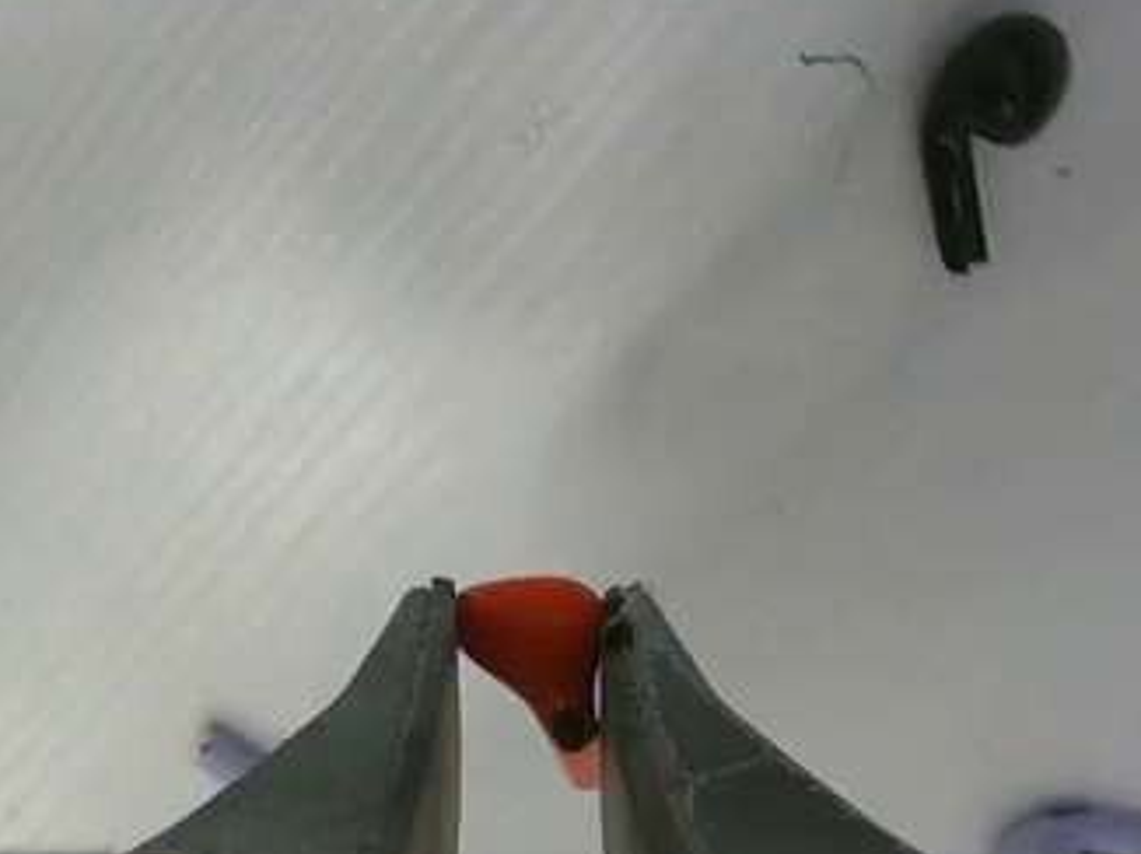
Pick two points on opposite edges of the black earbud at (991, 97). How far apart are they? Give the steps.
Actual size ~ 2.7 cm
Endpoints: (934, 221), (1029, 15)
Size in the image = sqrt((1029 - 934)**2 + (221 - 15)**2) = 227 px
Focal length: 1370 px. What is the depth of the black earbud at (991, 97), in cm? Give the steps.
Distance = focal length * actual size / size in the image = 1370 * 2.7 / 227 = 16.3 cm
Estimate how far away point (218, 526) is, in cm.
19.4
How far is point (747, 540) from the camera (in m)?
0.198
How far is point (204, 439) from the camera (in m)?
0.187
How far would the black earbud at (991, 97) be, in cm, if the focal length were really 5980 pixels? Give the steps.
Distance = focal length * actual size / size in the image = 5980 * 2.7 / 227 = 71.1 cm
